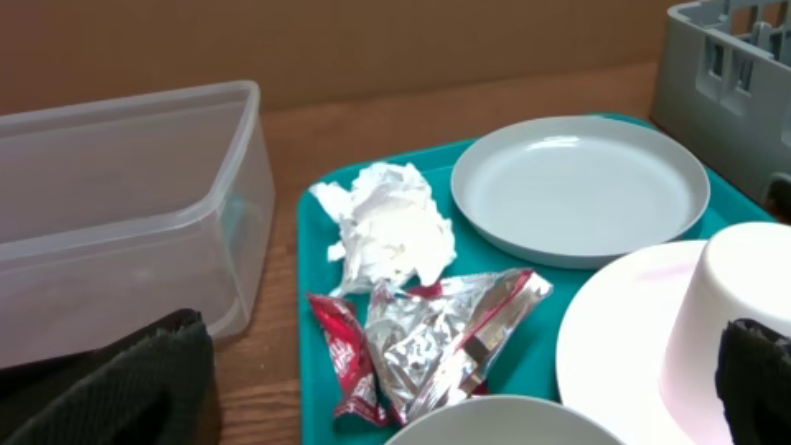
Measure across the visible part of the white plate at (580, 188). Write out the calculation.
Real span ≈ 18.4 cm
Edges: (454, 192), (709, 192)
Span in the image = 709 − 454 = 255 px
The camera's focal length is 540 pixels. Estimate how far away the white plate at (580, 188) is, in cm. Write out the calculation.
Distance from the camera = focal length × real span / span in the image = 540 × 18.4 / 255 = 39.0 cm
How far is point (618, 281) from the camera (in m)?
0.307
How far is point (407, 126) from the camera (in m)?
0.548
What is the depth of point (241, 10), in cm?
56.1
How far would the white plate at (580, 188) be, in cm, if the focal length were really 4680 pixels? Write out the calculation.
Distance from the camera = focal length × real span / span in the image = 4680 × 18.4 / 255 = 337.7 cm
